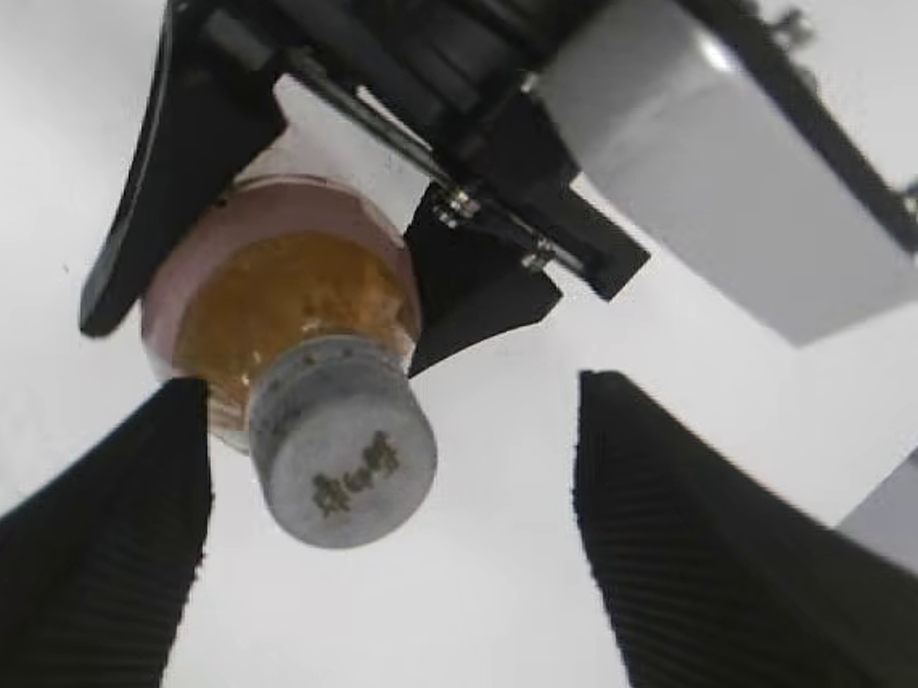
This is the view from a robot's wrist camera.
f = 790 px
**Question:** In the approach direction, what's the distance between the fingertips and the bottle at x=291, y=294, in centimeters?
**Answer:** 4.3 cm

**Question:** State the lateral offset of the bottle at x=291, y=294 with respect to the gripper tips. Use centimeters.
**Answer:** Left by 2.1 cm

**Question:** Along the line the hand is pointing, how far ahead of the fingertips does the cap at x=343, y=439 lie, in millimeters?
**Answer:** 7 mm

